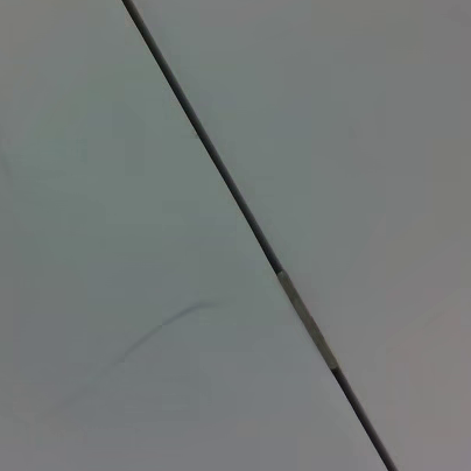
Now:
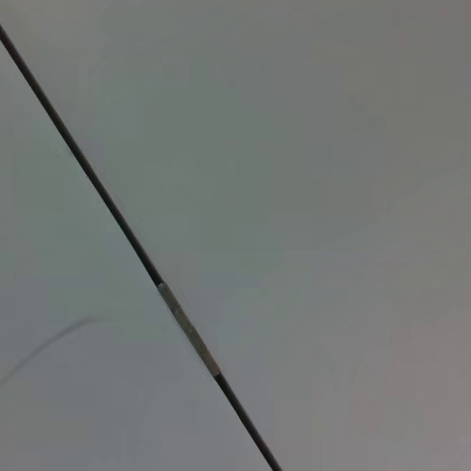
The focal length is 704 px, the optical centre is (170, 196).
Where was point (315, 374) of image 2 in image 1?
[437, 375]
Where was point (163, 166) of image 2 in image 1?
[289, 153]
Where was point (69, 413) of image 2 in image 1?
[184, 394]
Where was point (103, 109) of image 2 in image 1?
[230, 93]
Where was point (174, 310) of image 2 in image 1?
[292, 300]
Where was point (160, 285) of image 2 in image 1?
[280, 273]
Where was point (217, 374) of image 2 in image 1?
[334, 368]
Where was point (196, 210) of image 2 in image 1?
[320, 200]
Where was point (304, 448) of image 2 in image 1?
[422, 449]
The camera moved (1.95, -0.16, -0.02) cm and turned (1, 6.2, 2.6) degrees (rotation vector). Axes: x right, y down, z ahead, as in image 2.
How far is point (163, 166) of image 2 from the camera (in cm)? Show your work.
Same point in image 1: (289, 153)
Lens distortion: small
Corrected for the turn = (289, 153) rotated by (-1, -6.2, -2.6) degrees = (210, 162)
Disparity in x = 210 - 163 = 47 px
Pixels from centre = 210 - 170 = 40 px
Depth = (focal length × move right - pixels from centre × move ahead) / disparity = (704 × 1.95 - 40 × (-0.02)) / 47 = (1372.8 - (-0.8)) / 47 = 1373.6 / 47 = 29.2 cm
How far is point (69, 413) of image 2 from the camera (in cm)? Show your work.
Same point in image 1: (184, 394)
Lens distortion: small
Corrected for the turn = (184, 394) rotated by (-1, -6.2, -2.6) degrees = (117, 409)
Disparity in x = 117 - 69 = 48 px
Pixels from centre = 117 - 170 = -53 px
Depth = (focal length × move right - pixels from centre × move ahead) / disparity = (704 × 1.95 - (-53) × (-0.02)) / 48 = (1372.8 - 1.06) / 48 = 1371.74 / 48 = 28.6 cm
